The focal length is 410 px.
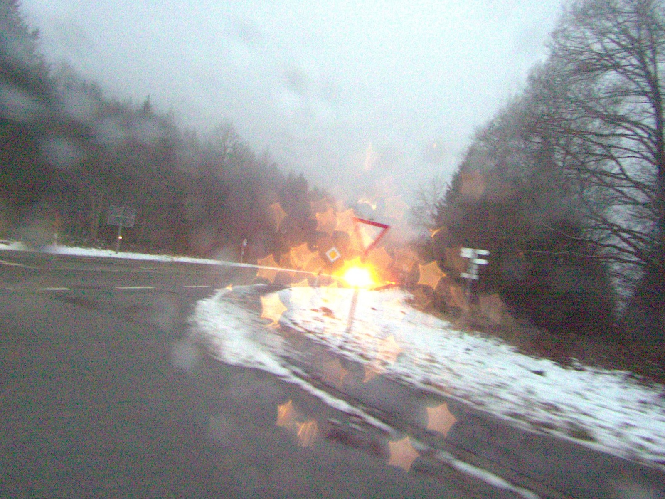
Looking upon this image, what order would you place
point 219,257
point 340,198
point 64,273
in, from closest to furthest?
1. point 340,198
2. point 64,273
3. point 219,257

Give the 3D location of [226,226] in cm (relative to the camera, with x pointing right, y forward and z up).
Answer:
(-1477, 5664, 304)

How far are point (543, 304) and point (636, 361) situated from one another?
58.7 feet

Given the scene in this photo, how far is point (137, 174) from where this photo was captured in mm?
33056

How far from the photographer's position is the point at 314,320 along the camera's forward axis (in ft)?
31.5

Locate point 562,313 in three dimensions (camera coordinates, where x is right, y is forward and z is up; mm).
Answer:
(14975, 27045, -4049)

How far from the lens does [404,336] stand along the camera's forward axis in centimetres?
1066

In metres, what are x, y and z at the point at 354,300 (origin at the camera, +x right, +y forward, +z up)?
(1.05, 19.56, -2.33)

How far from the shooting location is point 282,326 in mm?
8798

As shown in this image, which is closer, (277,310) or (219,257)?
(277,310)

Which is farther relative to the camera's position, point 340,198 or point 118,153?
point 118,153

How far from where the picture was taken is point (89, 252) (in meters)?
28.2

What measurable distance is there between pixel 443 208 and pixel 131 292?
19.2 metres

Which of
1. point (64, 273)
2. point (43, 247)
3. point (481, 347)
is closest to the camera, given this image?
point (481, 347)

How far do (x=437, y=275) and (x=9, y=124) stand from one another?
3417cm

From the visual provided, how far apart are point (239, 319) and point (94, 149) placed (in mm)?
29813

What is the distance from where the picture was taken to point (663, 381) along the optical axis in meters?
8.96

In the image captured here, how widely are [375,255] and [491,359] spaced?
3546 mm

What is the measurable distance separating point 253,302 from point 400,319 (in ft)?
21.6

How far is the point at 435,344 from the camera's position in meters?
9.68

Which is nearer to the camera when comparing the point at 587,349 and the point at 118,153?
the point at 587,349

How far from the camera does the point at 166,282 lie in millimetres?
14198

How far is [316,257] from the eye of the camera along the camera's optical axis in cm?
2035
